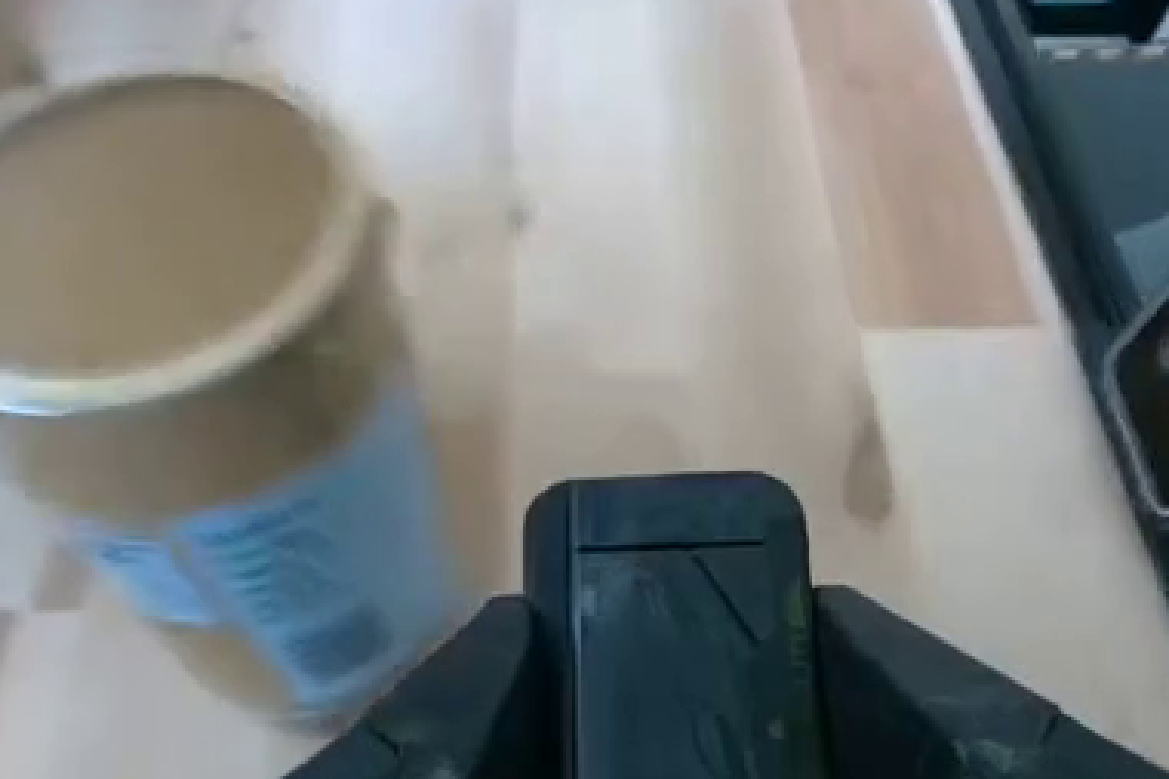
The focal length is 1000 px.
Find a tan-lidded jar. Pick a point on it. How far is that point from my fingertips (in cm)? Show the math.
Where the fingertips would meet: pixel (666, 637), depth ~ 11.0 cm
Tan-lidded jar: pixel (124, 287), depth ~ 13.2 cm
Forward = object depth - fingertip depth = 13.2 - 11.0 = 2.2 cm
Right of the fingertips ~ -7.0 cm
Down from the fingertips ~ -4.2 cm
Distance = sqrt(forward**2 + right**2 + down**2) = sqrt(2.2**2 + (-7.0)**2 + (-4.2)**2) = 8.5 cm
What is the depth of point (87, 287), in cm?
13.1
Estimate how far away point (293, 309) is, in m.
0.112
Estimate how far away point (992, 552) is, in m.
0.222
